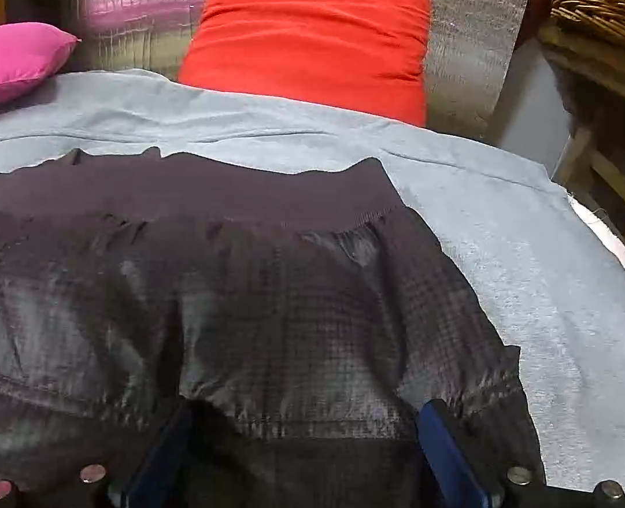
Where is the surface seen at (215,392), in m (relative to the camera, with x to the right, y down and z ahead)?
(-0.032, 0.045, 0.110)

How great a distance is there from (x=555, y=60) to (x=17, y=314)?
0.823m

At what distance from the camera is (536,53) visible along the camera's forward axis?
0.562m

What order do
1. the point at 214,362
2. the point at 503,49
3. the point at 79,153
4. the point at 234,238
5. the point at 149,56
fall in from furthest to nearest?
the point at 149,56 > the point at 503,49 > the point at 79,153 > the point at 234,238 > the point at 214,362

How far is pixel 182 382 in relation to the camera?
11.1 cm

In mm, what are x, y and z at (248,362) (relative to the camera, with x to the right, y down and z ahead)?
(-22, 36, 116)

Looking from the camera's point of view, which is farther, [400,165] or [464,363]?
[400,165]

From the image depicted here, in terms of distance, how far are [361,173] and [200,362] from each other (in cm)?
18.5

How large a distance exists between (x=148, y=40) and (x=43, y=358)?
2.652 feet

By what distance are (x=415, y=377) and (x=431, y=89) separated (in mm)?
679

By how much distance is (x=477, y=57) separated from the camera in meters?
0.580

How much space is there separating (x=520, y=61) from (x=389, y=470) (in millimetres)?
810

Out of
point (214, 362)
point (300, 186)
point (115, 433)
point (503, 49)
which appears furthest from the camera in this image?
point (503, 49)

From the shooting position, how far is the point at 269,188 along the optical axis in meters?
0.229

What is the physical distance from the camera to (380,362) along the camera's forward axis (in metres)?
0.123

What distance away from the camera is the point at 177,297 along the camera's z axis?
0.126 metres

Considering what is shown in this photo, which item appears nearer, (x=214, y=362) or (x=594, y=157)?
(x=214, y=362)

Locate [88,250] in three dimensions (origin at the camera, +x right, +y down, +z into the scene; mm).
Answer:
(-95, -4, 132)

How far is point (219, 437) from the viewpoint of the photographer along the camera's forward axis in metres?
0.103

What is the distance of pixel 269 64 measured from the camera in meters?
0.479

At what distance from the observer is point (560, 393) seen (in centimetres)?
15.6

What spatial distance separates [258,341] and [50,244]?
0.346ft

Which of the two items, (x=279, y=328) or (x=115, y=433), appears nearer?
(x=115, y=433)
